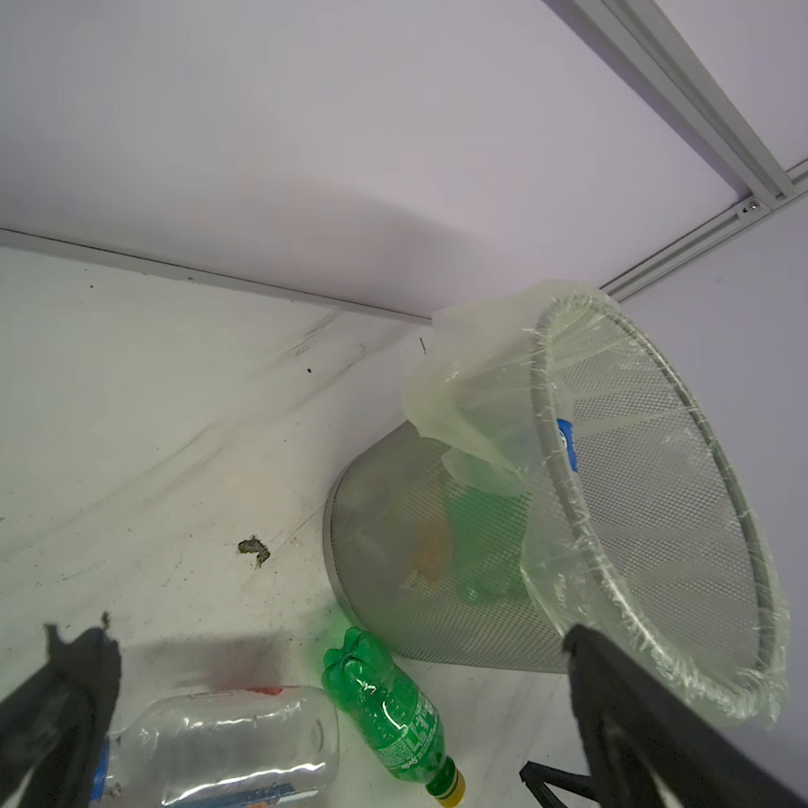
**How far from the camera would you say the green plastic bottle is?
(A) 8.0cm
(B) 81.3cm
(C) 37.5cm
(D) 17.3cm**
C

**Which way is the green plastic bottle from the fingertips, left or right, and how far?
(A) left 2.1cm
(B) right 2.1cm**
B

